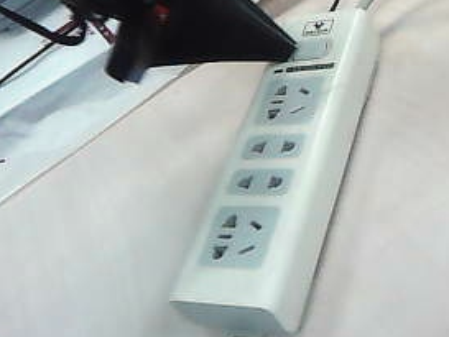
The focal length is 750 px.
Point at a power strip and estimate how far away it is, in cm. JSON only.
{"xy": [244, 283], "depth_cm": 33.2}
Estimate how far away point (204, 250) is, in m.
0.354
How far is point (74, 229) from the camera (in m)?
0.452
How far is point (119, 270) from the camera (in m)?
0.415
